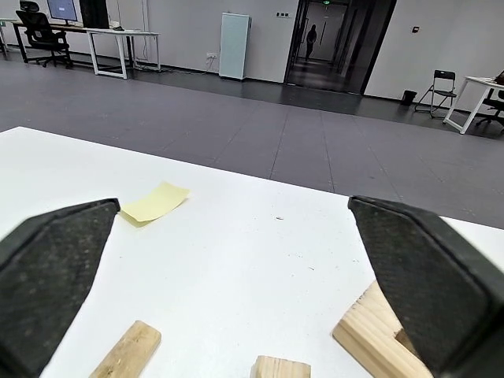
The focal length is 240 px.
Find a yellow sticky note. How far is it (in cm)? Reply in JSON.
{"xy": [155, 201], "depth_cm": 32.3}
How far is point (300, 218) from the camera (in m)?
0.332
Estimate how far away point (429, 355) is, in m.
0.058
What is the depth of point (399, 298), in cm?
6.9
